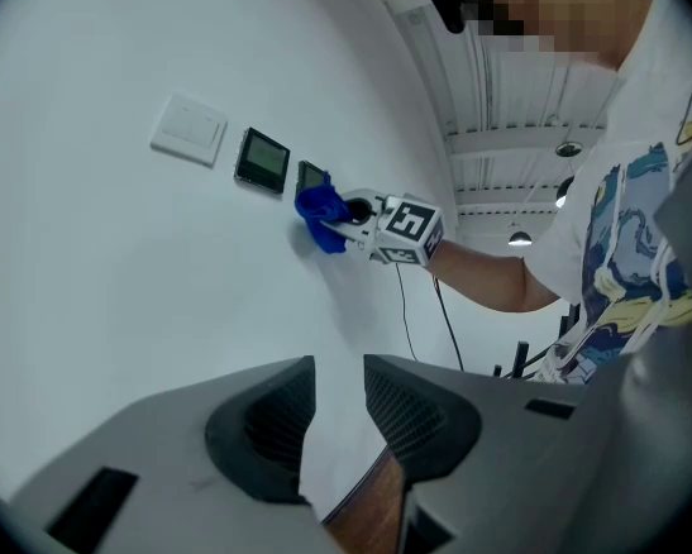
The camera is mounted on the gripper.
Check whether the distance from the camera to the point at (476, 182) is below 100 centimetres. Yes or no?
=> no
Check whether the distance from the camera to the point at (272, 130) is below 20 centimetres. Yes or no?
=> no
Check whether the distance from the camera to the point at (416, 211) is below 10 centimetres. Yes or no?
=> no
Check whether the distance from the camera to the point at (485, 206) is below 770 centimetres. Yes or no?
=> yes
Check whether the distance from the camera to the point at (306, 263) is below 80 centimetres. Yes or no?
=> yes
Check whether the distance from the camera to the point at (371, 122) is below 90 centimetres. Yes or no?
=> yes
